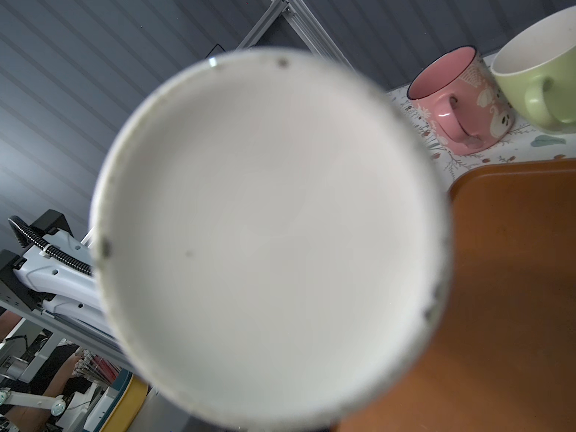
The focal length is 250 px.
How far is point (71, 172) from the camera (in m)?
0.622
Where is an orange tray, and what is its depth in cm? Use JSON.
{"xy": [520, 366], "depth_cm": 20.7}
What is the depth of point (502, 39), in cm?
47.5
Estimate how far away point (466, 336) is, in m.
0.244
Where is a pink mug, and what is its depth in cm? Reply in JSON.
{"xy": [456, 97], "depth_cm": 31.8}
